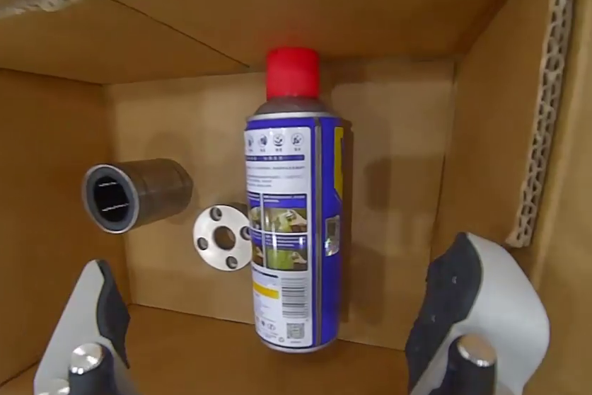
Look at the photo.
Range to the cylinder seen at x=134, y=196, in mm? 231 mm
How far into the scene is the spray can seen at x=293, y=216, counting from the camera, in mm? 203 mm
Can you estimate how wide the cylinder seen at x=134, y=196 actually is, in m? 0.047 m
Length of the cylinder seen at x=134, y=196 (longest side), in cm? 8.3 cm
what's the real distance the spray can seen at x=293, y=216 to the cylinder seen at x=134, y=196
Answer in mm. 113 mm
